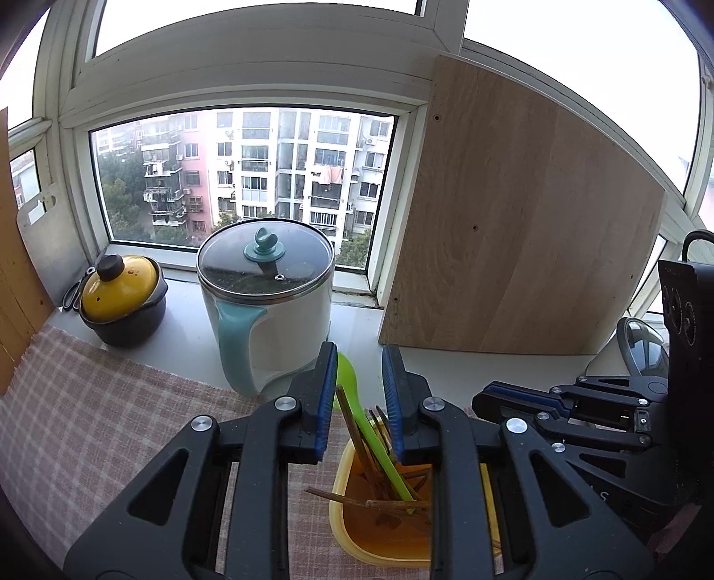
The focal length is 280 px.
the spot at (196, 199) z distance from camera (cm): 43.2
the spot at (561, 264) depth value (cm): 34.5
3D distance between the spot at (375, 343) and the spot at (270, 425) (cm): 36.2
